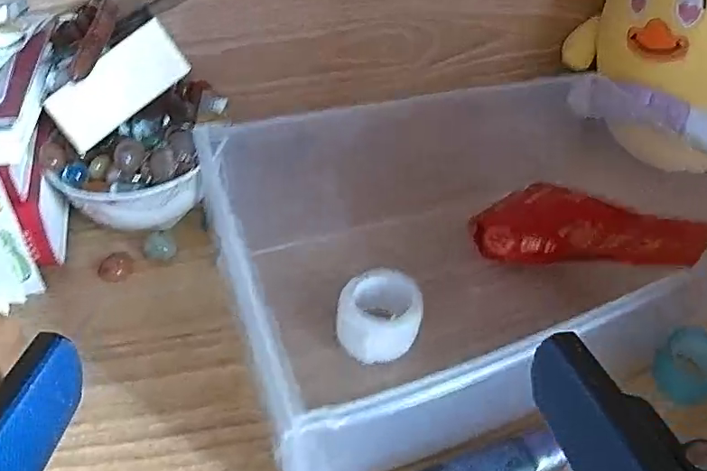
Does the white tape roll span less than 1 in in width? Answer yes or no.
No.
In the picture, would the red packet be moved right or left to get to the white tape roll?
Left.
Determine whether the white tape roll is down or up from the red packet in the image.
Down.
